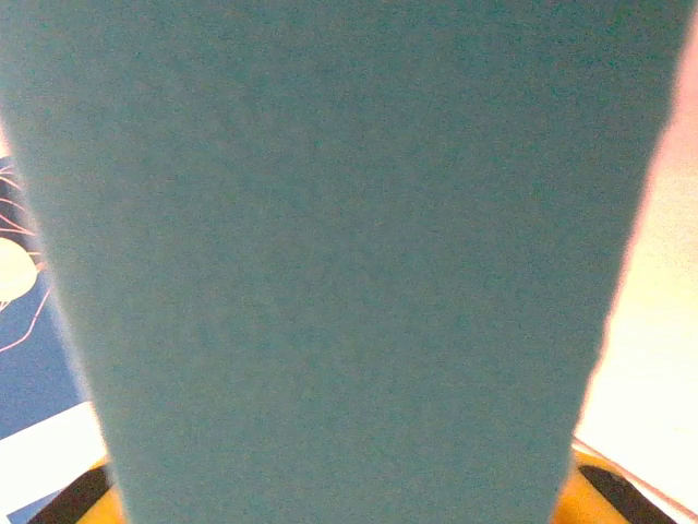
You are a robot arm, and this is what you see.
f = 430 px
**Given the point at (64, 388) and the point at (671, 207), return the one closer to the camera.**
The point at (671, 207)

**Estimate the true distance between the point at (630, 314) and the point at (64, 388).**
702 millimetres

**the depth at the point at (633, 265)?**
236 millimetres

